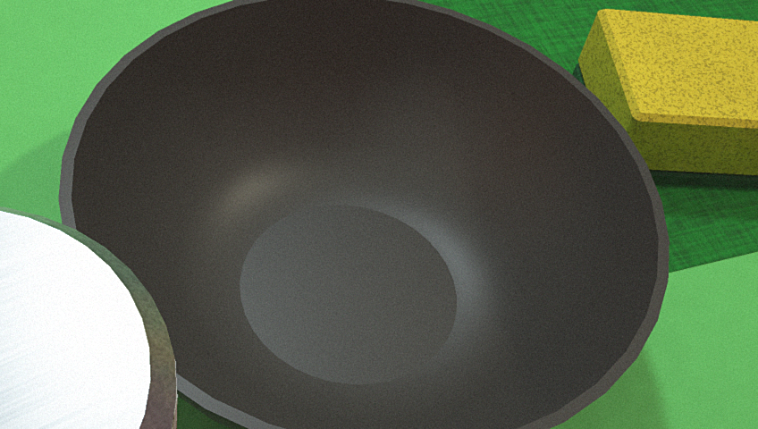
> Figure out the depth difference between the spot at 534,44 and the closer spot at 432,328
About 10.0 centimeters
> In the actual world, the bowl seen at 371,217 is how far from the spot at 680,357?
About 10.6 centimeters
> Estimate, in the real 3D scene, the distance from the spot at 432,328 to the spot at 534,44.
About 15.0 centimeters
